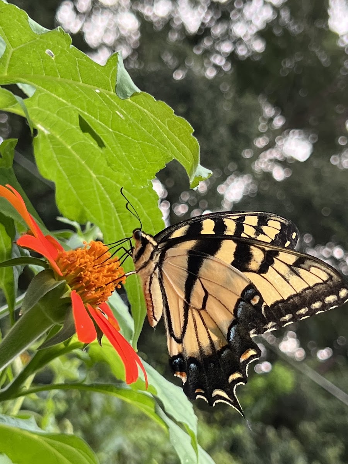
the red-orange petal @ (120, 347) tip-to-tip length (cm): 3.0
